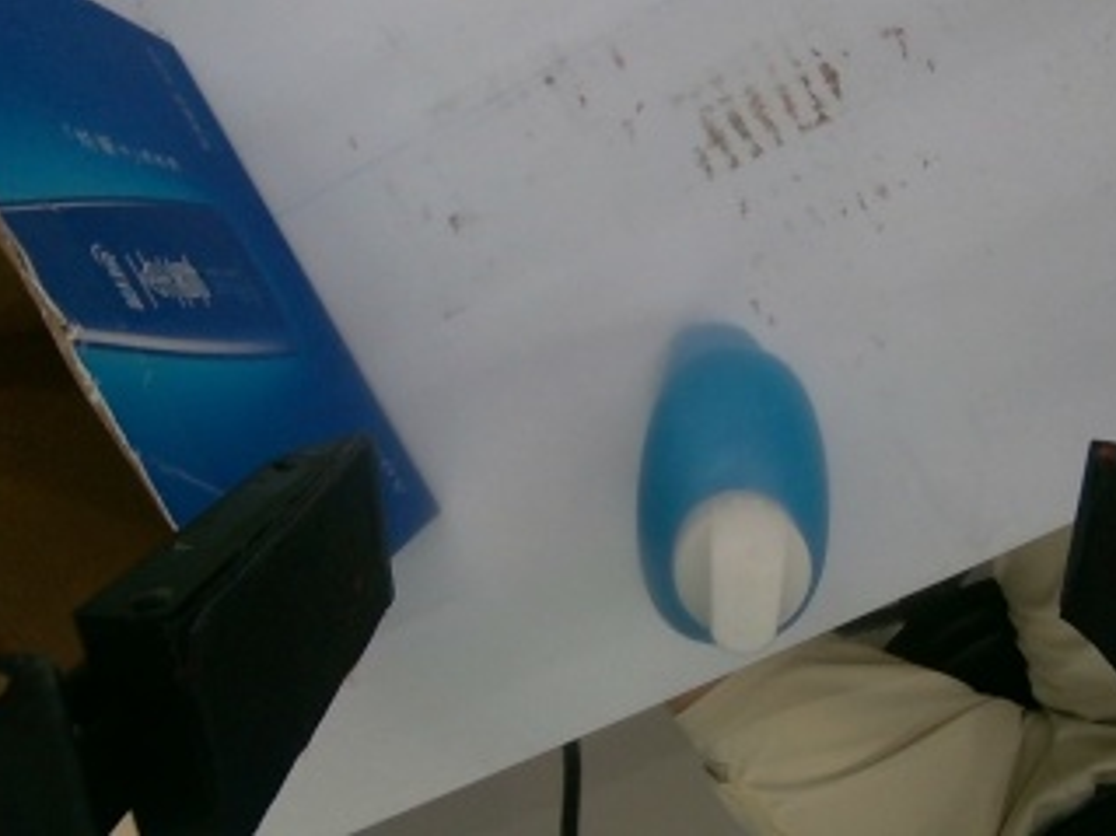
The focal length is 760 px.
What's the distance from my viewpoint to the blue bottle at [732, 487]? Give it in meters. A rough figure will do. 0.19 meters
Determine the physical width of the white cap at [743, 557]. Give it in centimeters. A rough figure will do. 3 centimeters
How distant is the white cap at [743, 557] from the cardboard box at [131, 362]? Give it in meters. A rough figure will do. 0.18 meters
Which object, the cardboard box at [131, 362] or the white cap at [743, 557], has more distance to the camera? the cardboard box
